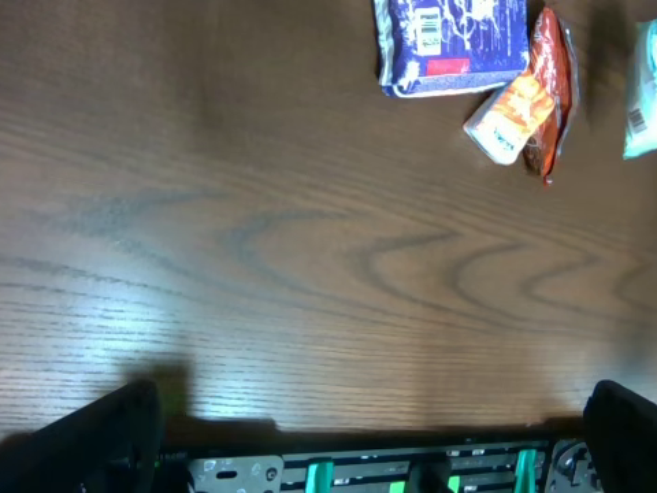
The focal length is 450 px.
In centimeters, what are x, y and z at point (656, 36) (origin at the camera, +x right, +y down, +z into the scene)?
(27.8, -17.9, 34.9)

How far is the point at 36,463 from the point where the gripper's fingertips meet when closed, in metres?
0.06

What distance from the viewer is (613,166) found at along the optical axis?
486 millimetres

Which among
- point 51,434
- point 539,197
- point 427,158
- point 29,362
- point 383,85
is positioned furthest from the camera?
point 539,197

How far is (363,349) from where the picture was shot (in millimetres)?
409

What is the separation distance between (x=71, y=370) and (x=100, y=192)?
0.426 ft

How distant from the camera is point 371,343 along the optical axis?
16.18 inches

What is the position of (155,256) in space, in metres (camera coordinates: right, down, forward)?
(-0.128, 0.008, 0.344)

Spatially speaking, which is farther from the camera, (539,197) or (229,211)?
(539,197)

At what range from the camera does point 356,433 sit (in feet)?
1.37

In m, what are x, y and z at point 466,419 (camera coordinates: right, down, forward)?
(0.146, 0.184, 0.458)

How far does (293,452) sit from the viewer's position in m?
0.39

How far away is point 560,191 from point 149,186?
40.5 centimetres

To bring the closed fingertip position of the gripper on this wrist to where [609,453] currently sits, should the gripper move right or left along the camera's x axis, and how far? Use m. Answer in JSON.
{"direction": "right", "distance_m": 0.046}

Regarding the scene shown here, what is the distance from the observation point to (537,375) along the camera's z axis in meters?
0.48

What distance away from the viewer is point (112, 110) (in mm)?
323

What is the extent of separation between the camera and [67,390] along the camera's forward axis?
1.105 ft

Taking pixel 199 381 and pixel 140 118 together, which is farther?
pixel 199 381

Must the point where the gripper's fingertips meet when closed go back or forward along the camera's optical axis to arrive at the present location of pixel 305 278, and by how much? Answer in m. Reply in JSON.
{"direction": "forward", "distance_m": 0.289}

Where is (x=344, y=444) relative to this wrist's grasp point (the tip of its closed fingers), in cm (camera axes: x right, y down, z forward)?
(0.7, 15.1, 32.0)

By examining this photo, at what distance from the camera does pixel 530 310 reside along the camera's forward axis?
0.47 metres

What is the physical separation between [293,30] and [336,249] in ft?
0.59

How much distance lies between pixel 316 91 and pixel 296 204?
9.5cm

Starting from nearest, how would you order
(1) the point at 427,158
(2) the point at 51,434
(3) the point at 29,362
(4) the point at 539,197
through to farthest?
(2) the point at 51,434 → (3) the point at 29,362 → (1) the point at 427,158 → (4) the point at 539,197

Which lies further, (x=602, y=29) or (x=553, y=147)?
(x=602, y=29)

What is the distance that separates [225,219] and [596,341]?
1.488 ft

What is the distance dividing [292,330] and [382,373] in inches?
3.97
